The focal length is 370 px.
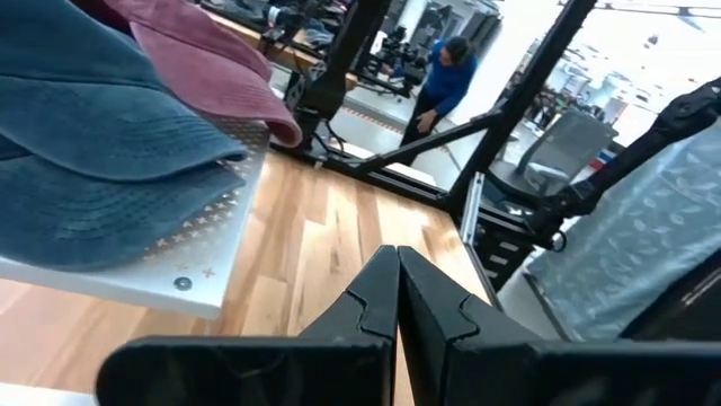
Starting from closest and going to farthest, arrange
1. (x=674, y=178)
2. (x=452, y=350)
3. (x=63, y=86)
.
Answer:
(x=452, y=350) < (x=63, y=86) < (x=674, y=178)

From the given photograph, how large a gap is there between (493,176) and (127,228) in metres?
2.404

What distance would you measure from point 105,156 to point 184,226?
0.201 feet

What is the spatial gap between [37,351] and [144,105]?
0.666 feet

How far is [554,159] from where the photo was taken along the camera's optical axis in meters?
2.412

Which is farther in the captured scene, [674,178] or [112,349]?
[674,178]

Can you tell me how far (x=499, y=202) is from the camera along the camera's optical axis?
92.89 inches

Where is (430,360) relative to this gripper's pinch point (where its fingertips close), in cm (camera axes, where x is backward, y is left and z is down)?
(3.9, -0.3, 1.1)

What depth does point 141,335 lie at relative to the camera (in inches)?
12.08

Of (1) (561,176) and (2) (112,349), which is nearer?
(2) (112,349)

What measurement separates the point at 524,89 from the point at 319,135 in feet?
1.332

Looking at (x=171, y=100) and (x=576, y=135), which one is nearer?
(x=171, y=100)

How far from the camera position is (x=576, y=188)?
0.817 m

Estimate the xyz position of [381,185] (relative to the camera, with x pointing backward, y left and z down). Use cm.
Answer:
(-78.2, -3.9, -4.4)

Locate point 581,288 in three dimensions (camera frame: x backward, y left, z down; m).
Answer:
(-2.532, -1.532, 0.573)

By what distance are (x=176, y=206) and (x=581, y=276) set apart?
113.90 inches

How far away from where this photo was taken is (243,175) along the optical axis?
1.021 feet

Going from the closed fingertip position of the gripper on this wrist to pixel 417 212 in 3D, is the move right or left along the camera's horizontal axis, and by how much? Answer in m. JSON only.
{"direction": "right", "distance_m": 0.102}

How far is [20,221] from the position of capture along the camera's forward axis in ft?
0.615

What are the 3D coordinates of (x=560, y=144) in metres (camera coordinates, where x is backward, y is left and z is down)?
(-2.429, -1.324, -0.411)

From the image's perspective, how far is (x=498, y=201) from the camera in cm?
236.1

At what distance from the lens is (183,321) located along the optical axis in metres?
0.337

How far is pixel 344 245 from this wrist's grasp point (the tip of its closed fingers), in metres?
0.441

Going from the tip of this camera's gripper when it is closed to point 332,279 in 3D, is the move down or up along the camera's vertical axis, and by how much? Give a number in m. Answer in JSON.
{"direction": "down", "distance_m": 0.075}

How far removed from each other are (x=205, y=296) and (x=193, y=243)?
0.046 metres

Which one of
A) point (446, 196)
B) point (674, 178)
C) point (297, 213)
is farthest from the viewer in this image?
point (674, 178)

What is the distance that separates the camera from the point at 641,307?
2.191 m
